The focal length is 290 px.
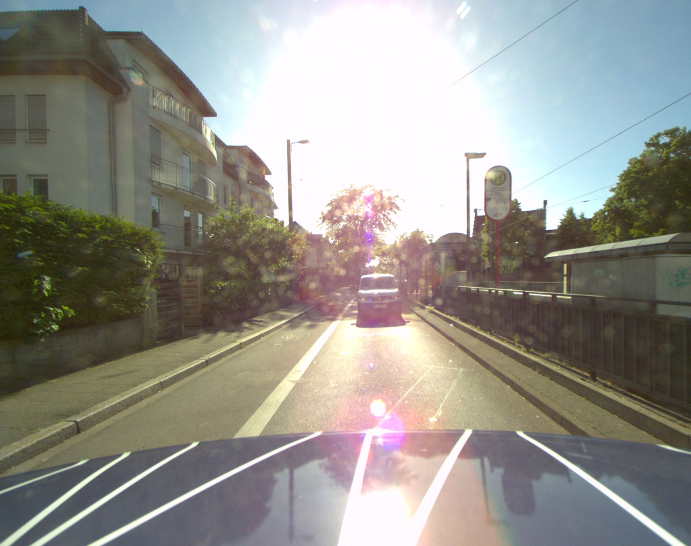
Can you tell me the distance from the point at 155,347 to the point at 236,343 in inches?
66.5

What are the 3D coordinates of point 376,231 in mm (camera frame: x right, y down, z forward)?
(5401, -6912, 48681)

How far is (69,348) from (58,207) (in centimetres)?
897

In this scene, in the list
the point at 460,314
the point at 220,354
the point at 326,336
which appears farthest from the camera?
the point at 326,336

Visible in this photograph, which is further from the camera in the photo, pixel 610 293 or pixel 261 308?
pixel 261 308

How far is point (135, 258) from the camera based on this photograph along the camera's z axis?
19.8ft

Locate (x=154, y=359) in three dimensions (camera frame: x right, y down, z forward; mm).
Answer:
(-3838, 1765, 6220)

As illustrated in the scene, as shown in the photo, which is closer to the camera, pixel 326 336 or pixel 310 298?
pixel 326 336

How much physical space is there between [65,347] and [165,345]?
7.75ft

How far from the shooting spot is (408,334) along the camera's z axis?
27.9 ft

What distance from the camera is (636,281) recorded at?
258cm

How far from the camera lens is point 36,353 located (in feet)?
14.0

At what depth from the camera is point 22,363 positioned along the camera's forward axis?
4.34m

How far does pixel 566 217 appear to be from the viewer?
112ft

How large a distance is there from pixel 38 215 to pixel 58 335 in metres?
1.75

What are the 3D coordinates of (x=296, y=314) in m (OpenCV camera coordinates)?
(-2.24, 1.98, 14.02)

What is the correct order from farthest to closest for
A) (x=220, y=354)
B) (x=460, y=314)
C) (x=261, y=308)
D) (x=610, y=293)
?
(x=261, y=308) > (x=460, y=314) > (x=220, y=354) > (x=610, y=293)

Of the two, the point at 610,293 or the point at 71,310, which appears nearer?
the point at 610,293

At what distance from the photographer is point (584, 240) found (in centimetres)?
3274

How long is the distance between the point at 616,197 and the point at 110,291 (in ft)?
171

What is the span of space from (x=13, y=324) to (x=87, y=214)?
867 centimetres

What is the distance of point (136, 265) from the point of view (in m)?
5.90

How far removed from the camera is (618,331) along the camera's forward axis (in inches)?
104
